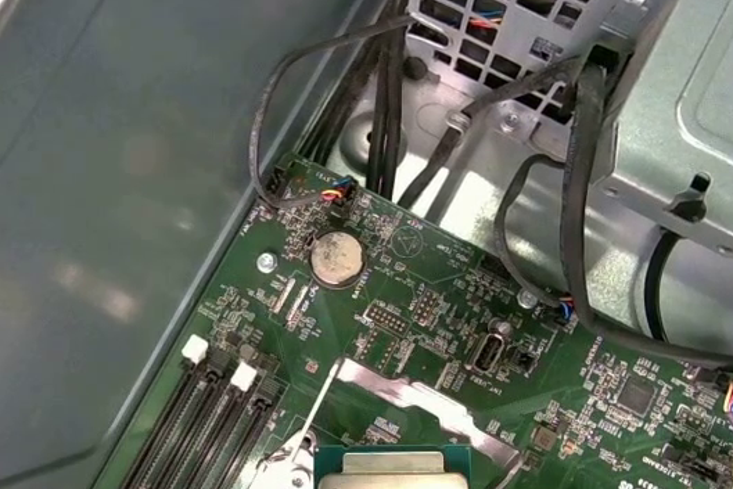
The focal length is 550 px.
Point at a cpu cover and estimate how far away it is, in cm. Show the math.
Position in the image: (410, 395)
Edges: (345, 362), (517, 455)
Apparent size = √((517 − 345)² + (455 − 362)²) = 196 px
Actual size ≈ 7.2 cm
Depth = focal length × actual size / apparent size = 550 × 7.2 / 196 = 20.2 cm
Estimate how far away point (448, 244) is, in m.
0.212
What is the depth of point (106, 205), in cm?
12.9
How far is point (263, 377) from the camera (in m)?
0.197
